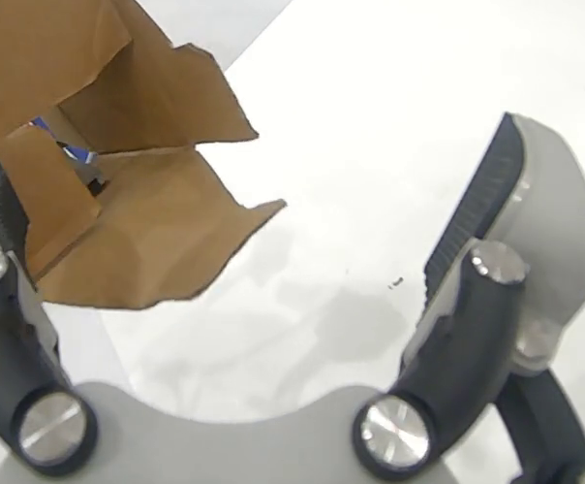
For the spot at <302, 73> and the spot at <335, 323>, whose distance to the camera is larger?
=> spot at <302, 73>
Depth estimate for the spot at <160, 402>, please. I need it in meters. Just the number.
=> 0.414
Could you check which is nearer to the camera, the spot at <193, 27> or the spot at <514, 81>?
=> spot at <514, 81>
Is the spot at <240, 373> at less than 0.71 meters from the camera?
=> yes
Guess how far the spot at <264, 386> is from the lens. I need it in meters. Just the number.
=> 0.372
